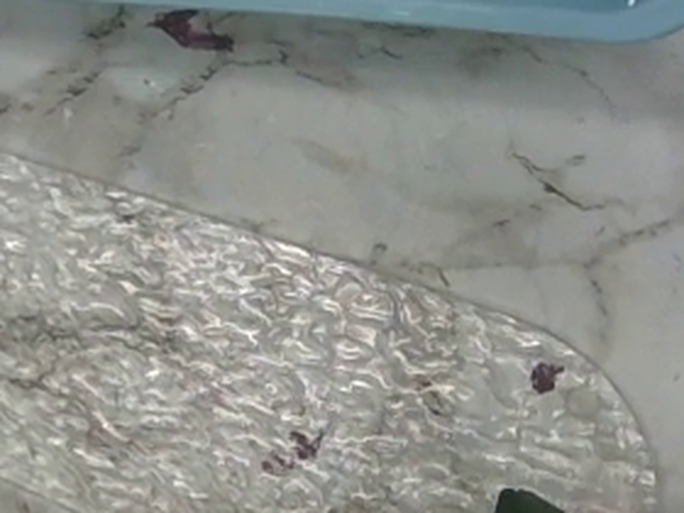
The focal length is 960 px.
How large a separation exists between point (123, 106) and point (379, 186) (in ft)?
0.287

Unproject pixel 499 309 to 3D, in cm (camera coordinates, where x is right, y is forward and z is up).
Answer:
(4.5, 27.9, -1.5)

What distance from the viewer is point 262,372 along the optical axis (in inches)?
11.92

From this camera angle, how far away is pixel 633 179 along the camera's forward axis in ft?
0.868

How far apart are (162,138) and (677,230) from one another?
15.3cm

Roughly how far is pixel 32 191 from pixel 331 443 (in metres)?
0.131

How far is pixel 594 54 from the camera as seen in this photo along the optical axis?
26.4cm

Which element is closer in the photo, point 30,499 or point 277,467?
point 277,467

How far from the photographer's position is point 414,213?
28.3 centimetres

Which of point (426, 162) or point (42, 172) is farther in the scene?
point (42, 172)

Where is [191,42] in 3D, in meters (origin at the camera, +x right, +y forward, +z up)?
(-0.046, 0.297, 0.064)

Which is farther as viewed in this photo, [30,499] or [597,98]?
[30,499]

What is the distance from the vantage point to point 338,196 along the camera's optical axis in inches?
11.40

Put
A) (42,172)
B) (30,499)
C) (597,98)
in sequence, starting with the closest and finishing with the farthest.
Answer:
1. (597,98)
2. (42,172)
3. (30,499)

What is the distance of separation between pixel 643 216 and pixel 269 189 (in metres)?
0.107

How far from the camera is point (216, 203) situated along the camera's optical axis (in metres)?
0.302

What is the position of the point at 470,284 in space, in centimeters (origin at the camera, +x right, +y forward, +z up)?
(3.6, 28.1, -0.9)

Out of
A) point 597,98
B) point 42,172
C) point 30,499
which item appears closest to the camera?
point 597,98

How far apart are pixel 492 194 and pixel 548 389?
58 millimetres

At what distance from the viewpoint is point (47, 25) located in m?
0.312

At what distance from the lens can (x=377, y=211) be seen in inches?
11.27

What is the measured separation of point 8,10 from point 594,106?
0.186 m

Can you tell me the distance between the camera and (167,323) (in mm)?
311
